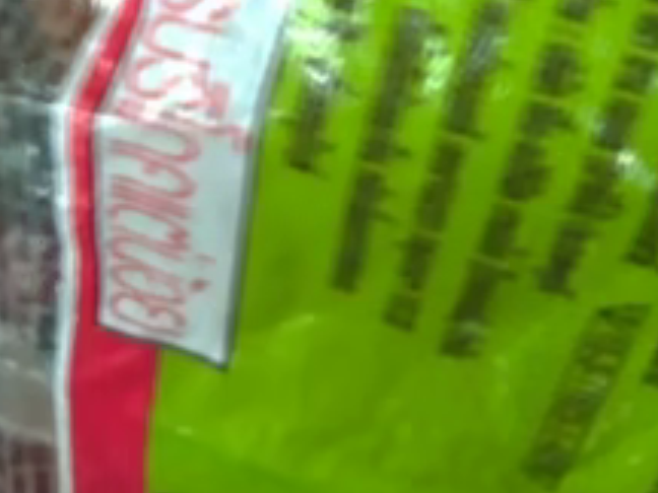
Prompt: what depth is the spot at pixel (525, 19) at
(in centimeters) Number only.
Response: 6.5

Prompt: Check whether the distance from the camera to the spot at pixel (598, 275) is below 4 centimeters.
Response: Nope.

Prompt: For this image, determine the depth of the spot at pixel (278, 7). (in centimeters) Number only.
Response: 7.0

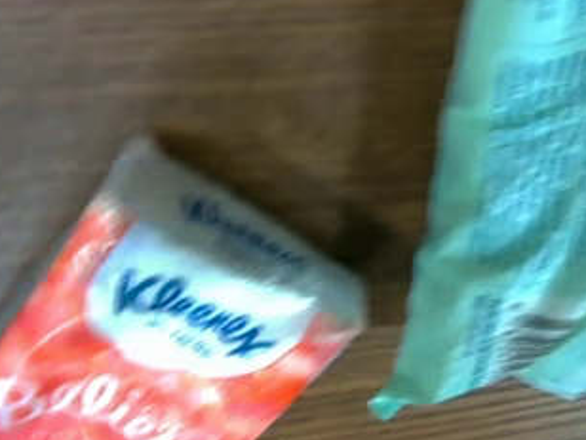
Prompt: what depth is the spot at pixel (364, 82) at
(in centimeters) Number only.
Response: 11.6

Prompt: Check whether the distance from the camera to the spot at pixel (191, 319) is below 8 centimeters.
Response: Nope.

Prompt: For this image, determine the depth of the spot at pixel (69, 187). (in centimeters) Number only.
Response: 12.6

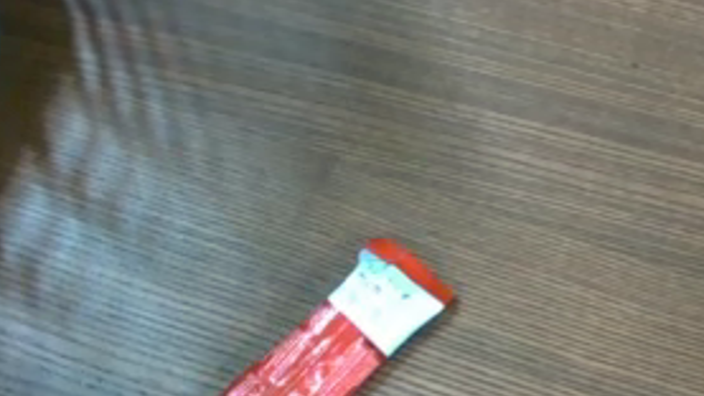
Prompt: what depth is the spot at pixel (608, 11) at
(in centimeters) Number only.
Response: 31.5

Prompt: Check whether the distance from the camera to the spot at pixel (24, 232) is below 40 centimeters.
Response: Yep.

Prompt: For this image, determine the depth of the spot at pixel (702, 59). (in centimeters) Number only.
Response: 30.3

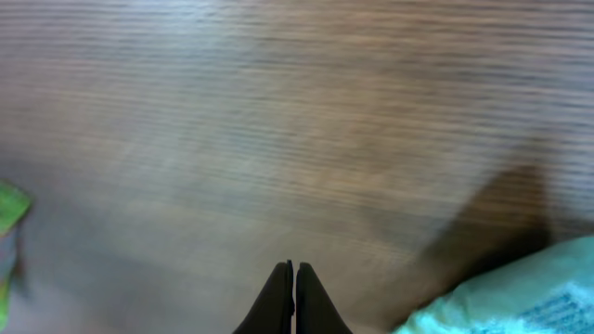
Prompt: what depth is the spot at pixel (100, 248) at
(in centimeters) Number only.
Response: 18.3

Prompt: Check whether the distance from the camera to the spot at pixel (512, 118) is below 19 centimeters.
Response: Yep.

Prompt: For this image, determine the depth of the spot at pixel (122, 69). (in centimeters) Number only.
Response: 11.2

